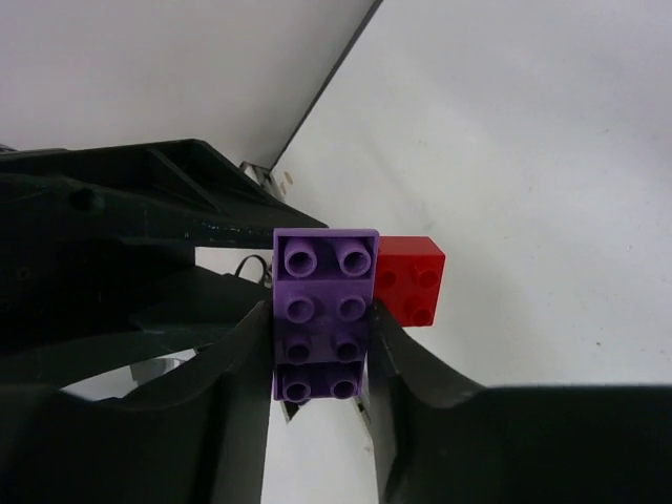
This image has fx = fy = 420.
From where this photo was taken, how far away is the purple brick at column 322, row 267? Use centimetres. Looks like 13.1 centimetres.
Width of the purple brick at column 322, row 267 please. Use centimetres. The purple brick at column 322, row 267: about 2.8 centimetres.
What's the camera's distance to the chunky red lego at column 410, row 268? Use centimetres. The chunky red lego at column 410, row 268 sits about 14.3 centimetres away.
